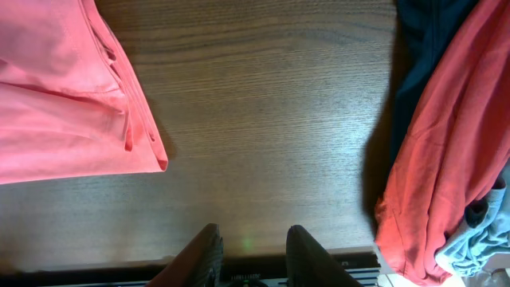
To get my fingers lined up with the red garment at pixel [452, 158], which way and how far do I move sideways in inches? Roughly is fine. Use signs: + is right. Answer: 7
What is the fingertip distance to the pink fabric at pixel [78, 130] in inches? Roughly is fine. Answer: 10
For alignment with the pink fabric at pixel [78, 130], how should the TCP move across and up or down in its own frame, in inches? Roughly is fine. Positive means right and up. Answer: -7, -1
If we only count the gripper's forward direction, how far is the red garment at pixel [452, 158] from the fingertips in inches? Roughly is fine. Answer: 5
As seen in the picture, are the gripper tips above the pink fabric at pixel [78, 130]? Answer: no
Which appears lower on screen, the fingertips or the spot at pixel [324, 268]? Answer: the spot at pixel [324, 268]
